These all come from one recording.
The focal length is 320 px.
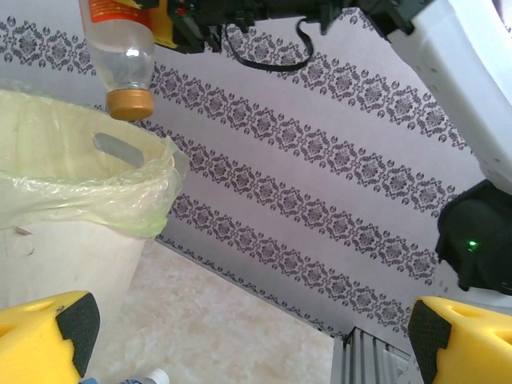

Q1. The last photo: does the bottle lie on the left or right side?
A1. left

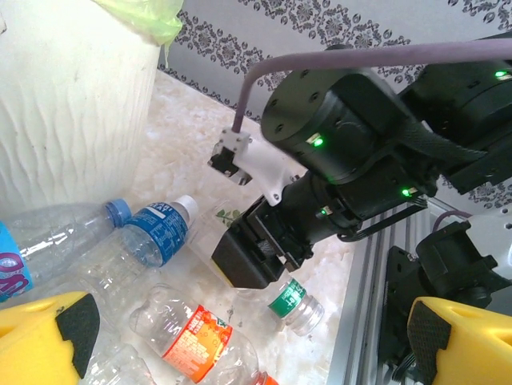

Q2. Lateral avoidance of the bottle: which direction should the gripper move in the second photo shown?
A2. right

